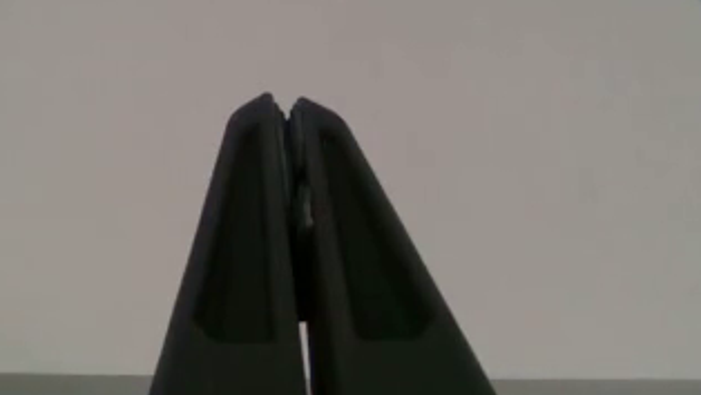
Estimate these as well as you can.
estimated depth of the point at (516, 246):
16.3 inches
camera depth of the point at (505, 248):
16.2 inches
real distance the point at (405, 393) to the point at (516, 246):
13.9 inches
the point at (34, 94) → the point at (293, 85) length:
6.8 inches
